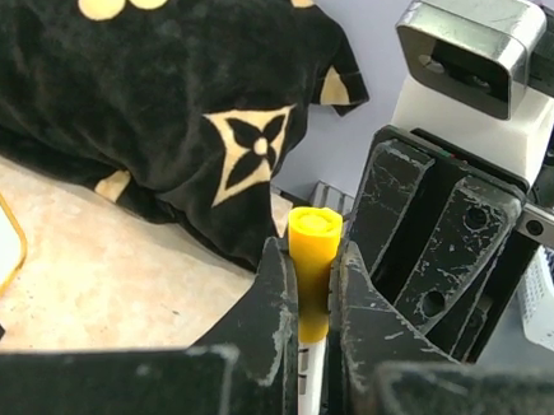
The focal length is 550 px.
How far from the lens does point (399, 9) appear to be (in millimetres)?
727

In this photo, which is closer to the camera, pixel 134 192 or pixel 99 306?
pixel 99 306

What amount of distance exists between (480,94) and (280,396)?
0.136 meters

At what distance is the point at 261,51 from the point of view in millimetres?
643

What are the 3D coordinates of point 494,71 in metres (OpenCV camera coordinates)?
(0.066, -0.041, 0.160)

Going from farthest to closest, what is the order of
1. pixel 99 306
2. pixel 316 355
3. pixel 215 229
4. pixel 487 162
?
pixel 215 229
pixel 99 306
pixel 487 162
pixel 316 355

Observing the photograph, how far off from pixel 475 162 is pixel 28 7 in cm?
54.6

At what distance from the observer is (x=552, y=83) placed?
166 millimetres

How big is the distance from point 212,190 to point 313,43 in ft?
0.760

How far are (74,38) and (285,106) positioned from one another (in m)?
0.245

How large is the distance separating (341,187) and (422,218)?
71.0 cm

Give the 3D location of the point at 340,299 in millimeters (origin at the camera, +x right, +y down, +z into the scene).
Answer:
(13, 18, 109)

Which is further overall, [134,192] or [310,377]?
[134,192]

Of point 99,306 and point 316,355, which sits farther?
point 99,306

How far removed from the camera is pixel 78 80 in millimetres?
608

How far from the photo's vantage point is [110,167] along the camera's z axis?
68.0cm

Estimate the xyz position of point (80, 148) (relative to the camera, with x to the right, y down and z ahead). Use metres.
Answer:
(-0.227, -0.070, 0.656)

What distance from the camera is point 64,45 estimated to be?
595 mm

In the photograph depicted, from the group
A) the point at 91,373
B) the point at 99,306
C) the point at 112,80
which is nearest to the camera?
the point at 91,373

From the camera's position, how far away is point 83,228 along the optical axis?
0.636 m

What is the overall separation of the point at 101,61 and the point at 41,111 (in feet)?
0.307

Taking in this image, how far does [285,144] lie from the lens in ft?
2.305

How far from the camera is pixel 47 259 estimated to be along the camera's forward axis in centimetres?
58.7
